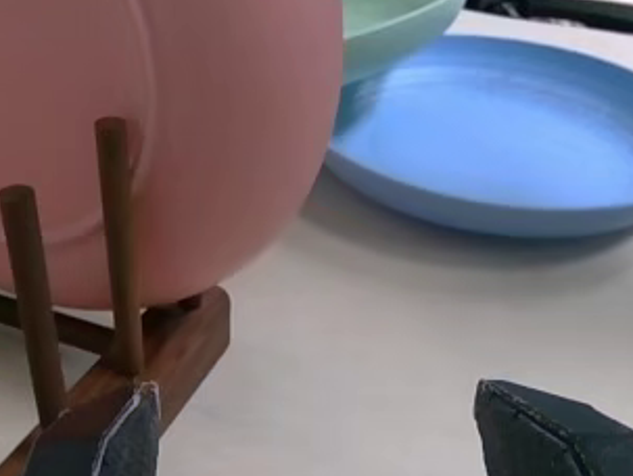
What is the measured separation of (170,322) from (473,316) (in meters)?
0.119

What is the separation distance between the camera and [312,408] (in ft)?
0.868

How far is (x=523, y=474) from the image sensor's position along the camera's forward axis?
3.52 inches

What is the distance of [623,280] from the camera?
345 mm

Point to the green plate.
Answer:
(400, 11)

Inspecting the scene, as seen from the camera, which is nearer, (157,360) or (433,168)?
(157,360)

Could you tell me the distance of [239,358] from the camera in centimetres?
28.2

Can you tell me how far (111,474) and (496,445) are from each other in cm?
4.7

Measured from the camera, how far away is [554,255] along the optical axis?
0.356 meters

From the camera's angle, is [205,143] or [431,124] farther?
[431,124]

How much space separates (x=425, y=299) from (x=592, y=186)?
13.0cm

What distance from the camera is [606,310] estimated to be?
32.5 centimetres

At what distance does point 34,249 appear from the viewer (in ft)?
0.598

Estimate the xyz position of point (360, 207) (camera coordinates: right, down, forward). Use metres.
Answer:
(0.019, -0.013, 0.376)

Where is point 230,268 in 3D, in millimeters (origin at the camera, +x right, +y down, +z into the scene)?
(-25, 9, 240)

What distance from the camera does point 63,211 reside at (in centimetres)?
23.0

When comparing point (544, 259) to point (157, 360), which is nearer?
point (157, 360)

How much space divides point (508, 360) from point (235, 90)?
151mm
